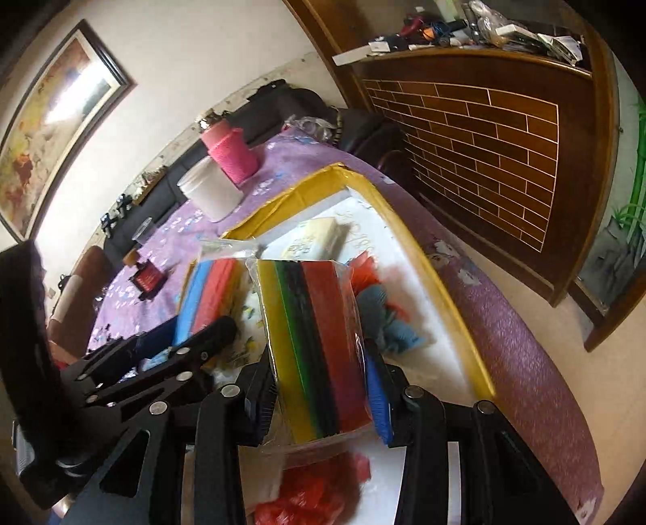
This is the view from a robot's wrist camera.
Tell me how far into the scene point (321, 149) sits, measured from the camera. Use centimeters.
37.4 centimeters
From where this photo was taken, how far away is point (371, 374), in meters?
0.089 meters
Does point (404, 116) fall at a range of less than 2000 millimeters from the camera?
yes
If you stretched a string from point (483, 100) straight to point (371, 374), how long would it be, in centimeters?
75.7 centimeters
